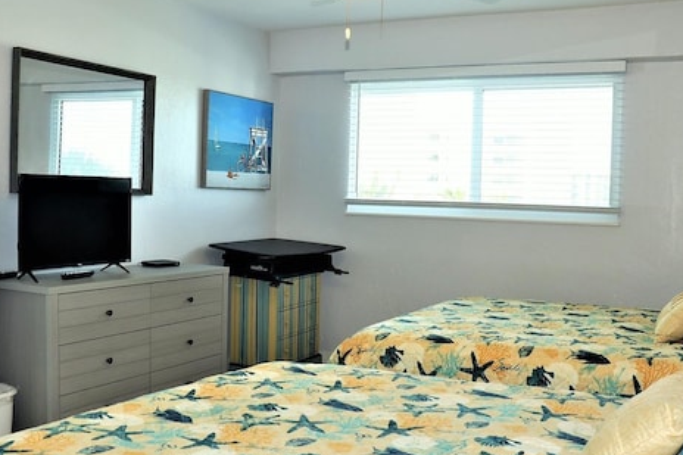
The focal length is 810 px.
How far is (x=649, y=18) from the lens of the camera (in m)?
4.88

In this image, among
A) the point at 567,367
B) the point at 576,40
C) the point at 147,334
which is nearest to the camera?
the point at 567,367

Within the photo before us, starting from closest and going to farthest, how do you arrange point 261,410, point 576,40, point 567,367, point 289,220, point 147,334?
1. point 261,410
2. point 567,367
3. point 147,334
4. point 576,40
5. point 289,220

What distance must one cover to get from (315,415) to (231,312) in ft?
10.7

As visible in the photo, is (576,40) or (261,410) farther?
(576,40)

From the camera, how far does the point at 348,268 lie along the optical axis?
594 centimetres

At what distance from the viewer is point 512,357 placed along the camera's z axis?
3.32 metres

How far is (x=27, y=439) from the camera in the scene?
1881mm

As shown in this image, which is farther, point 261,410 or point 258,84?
point 258,84

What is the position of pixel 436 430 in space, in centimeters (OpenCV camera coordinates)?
(25, 53, 211)

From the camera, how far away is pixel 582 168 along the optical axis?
5.25m

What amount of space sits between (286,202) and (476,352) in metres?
3.06

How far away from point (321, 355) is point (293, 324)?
610 millimetres

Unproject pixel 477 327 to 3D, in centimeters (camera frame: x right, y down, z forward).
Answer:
(62, 46, 371)

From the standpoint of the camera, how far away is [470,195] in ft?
18.3

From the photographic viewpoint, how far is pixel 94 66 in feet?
14.3

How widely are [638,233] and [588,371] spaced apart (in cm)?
217

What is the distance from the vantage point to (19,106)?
3.95 metres

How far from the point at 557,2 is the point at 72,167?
2948 mm

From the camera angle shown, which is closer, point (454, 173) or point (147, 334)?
point (147, 334)

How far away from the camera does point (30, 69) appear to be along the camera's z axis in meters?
4.00

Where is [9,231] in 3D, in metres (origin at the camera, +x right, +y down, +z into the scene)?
(-1.63, 0.02, 3.93)

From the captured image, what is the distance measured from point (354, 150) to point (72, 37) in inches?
90.5
